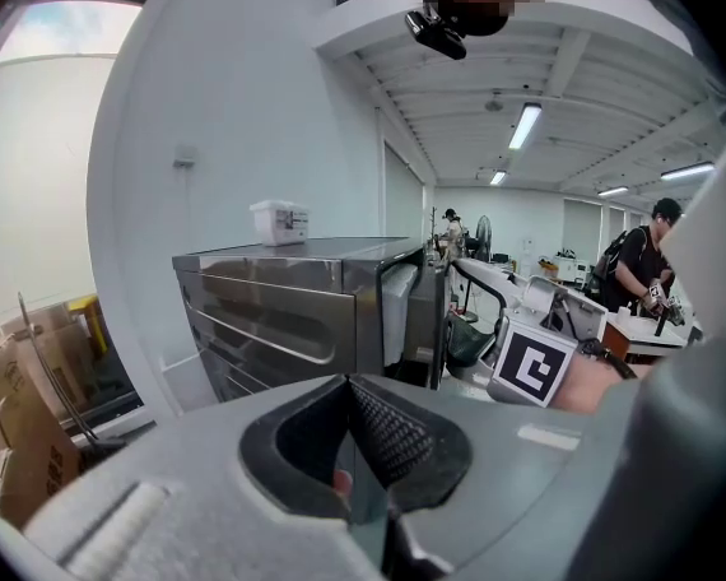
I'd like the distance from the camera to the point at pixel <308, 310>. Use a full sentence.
From where the picture was taken, the point at pixel <308, 310> is about 0.6ft away.
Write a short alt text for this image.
Gripper camera view of a dark metallic cabinet in a white workshop-like room.
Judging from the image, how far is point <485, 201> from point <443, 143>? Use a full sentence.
A straight line from point <485, 201> to point <443, 143> would be 8.4ft long.
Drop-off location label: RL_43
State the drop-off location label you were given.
The drop-off location label is RL_43.
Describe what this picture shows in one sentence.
A wide-angle view over a gripper shows a shiny dark metal cabinet with a white tub on top, in a bright white room where people are working in the background.
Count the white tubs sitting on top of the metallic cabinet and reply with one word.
One
